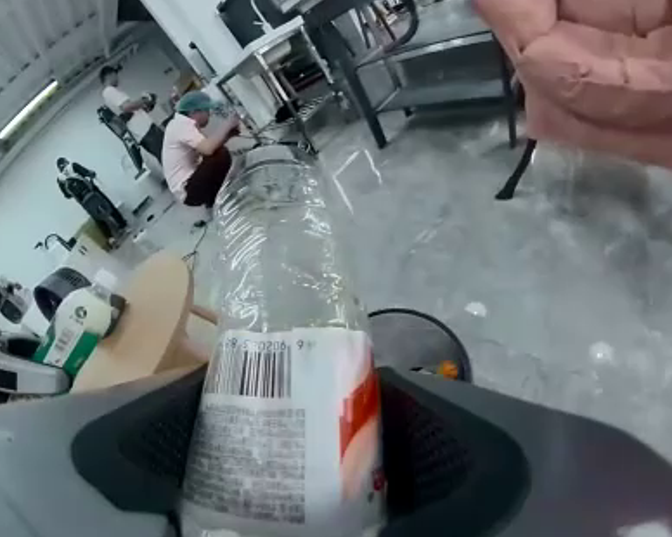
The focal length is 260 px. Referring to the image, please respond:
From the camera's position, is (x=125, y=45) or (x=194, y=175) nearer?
(x=194, y=175)

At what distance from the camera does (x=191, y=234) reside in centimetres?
181.9

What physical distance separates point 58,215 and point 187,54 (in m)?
3.76

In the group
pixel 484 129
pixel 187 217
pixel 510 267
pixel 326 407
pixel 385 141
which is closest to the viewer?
pixel 326 407

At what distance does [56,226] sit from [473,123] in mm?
5923

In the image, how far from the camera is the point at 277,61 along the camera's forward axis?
135.2 cm

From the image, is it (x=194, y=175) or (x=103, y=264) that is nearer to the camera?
(x=194, y=175)

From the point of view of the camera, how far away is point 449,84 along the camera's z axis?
100.8 centimetres

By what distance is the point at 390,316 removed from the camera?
0.43 metres

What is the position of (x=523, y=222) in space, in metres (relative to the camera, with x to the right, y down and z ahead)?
(0.541, -0.119, 0.676)

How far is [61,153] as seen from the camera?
2.81 meters

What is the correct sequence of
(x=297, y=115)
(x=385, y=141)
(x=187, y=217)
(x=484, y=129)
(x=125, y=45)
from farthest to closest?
(x=125, y=45) → (x=187, y=217) → (x=297, y=115) → (x=385, y=141) → (x=484, y=129)

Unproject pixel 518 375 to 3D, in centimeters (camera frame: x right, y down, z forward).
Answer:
(38.4, 22.7, 49.2)

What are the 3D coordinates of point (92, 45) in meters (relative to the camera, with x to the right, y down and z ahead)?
(-3.683, -3.405, 2.137)

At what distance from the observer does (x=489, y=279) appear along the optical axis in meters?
0.64

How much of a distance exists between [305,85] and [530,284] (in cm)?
208.0

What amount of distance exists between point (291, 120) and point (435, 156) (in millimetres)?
1092

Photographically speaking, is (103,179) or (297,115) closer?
(297,115)

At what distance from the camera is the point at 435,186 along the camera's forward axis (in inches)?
36.56

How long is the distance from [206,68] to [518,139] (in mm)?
3023

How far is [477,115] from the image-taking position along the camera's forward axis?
106.5cm

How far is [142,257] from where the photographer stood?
2147 mm

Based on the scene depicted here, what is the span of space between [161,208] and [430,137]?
3442 millimetres
